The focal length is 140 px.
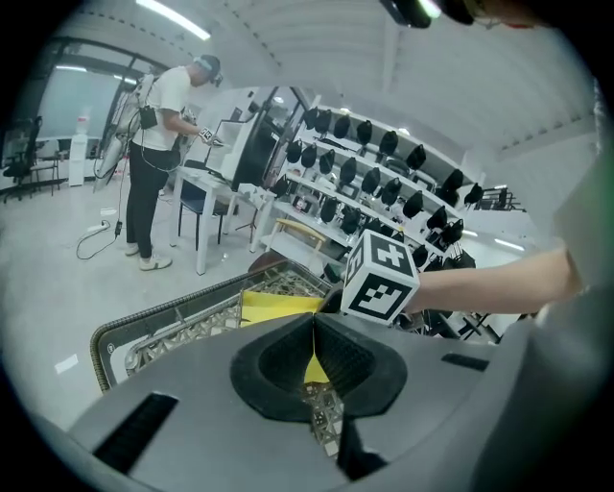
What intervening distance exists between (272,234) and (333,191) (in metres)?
0.756

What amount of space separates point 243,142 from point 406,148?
152.3 cm

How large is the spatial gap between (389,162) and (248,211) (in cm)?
234.5

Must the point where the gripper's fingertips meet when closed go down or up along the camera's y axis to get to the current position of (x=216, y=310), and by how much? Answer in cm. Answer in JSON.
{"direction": "down", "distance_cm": 9.3}

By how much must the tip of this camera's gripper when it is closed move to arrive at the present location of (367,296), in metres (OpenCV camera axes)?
(0.053, 0.001, 0.031)

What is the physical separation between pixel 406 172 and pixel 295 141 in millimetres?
1221

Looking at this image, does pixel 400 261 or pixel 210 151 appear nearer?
pixel 400 261

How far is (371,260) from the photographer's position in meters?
0.137

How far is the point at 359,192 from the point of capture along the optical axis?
4.783 ft

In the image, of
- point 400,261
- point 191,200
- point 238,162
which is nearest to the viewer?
point 400,261

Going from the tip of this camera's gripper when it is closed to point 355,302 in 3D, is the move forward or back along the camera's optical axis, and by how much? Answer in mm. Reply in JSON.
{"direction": "forward", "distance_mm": 37}

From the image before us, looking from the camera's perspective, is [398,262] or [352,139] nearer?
[398,262]

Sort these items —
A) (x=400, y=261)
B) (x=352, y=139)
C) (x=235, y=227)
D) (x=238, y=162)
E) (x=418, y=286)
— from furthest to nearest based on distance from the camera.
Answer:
(x=235, y=227), (x=352, y=139), (x=238, y=162), (x=400, y=261), (x=418, y=286)

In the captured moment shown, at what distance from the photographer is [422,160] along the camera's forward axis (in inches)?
39.62

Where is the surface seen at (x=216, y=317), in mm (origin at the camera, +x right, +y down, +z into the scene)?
(-198, 156, 258)

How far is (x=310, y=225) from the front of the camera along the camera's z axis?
149.8cm

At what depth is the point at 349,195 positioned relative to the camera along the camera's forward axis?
4.888 ft

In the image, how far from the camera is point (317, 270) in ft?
5.351

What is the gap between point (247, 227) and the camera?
2.258 meters

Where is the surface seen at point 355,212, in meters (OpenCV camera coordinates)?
(0.426, -0.293, 1.300)

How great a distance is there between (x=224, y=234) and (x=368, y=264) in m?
2.018

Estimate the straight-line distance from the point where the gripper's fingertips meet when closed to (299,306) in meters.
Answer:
0.284

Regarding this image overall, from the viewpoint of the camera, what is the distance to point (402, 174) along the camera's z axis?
4.289ft

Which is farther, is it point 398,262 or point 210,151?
point 210,151

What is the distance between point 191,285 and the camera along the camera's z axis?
36.19 inches

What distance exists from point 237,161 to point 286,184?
890 mm

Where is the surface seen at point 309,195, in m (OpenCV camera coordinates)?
(-0.003, -0.563, 1.624)
